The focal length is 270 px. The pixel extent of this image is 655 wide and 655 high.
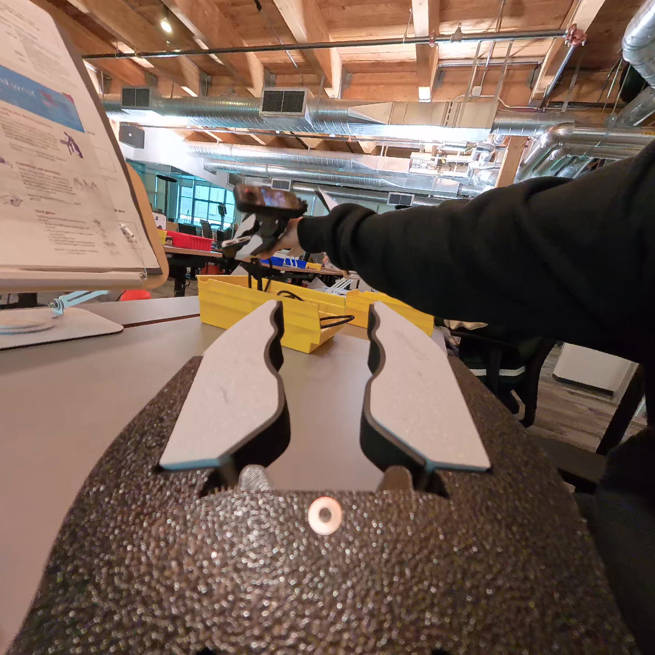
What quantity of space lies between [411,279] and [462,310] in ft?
0.260

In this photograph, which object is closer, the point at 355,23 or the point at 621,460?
the point at 621,460

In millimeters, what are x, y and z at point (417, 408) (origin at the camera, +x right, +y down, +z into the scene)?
(24, 22, 74)

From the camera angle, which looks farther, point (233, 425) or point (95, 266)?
point (95, 266)

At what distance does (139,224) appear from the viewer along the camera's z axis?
0.483m

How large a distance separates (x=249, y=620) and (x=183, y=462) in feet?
0.109

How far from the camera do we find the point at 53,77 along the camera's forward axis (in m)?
0.413

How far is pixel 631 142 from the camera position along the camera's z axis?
8.278ft

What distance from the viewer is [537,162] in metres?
3.154

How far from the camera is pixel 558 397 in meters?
2.822

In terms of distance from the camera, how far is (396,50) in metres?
3.331

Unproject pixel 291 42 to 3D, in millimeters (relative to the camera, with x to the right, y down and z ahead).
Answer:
(-459, -3632, 3501)

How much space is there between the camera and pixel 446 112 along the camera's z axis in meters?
3.109

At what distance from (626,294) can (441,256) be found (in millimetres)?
172

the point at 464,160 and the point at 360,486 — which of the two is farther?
the point at 464,160

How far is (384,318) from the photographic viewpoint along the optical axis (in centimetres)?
11.2

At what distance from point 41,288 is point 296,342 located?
369 mm

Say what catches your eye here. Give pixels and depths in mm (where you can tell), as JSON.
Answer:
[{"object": "yellow bin", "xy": [248, 308]}, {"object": "printed sheet", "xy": [53, 177], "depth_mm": 377}, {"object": "grey table", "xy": [88, 390], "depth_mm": 305}, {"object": "black cable", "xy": [258, 276]}]
